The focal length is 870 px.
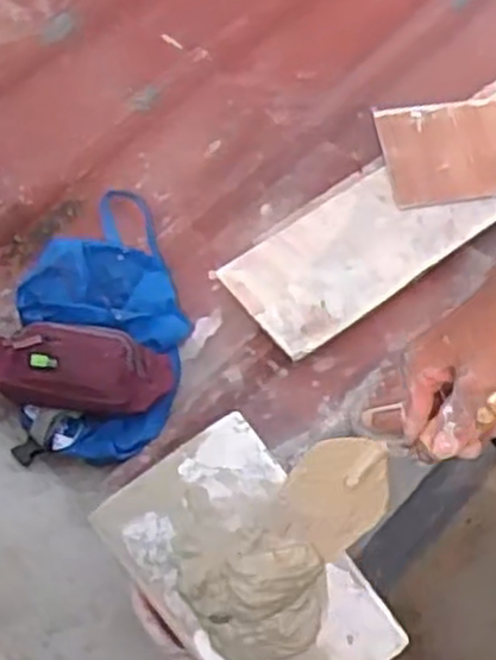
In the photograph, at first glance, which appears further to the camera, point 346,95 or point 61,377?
point 346,95

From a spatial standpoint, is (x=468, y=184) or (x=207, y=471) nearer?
(x=207, y=471)

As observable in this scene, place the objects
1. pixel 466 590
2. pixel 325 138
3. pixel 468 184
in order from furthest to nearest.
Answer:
pixel 466 590, pixel 325 138, pixel 468 184

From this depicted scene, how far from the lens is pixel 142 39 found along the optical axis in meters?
1.706

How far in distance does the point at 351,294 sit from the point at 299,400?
0.184 metres

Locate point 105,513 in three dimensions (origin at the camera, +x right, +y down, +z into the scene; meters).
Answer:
(-0.165, 0.213, 1.006)

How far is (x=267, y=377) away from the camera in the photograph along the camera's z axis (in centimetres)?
132.9

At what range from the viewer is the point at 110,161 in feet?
5.054

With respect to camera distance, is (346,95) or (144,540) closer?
(144,540)

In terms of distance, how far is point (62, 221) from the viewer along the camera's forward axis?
150.6 centimetres

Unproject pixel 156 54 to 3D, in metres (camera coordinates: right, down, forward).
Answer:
(-0.167, -0.510, 1.688)

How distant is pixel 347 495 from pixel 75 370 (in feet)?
2.154

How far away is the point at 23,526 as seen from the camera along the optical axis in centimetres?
115.7

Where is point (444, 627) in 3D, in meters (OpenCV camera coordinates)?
(0.469, 0.712, 1.992)

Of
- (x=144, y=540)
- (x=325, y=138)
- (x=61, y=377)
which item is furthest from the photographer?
(x=325, y=138)

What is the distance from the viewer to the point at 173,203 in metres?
1.514

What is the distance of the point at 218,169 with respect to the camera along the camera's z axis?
154.8cm

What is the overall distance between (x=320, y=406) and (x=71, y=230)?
1.721ft

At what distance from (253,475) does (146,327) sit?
370mm

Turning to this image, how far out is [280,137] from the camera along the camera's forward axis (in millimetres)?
1584

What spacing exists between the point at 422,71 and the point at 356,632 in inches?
44.33

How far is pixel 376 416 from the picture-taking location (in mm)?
1203

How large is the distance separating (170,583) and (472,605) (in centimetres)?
129.7
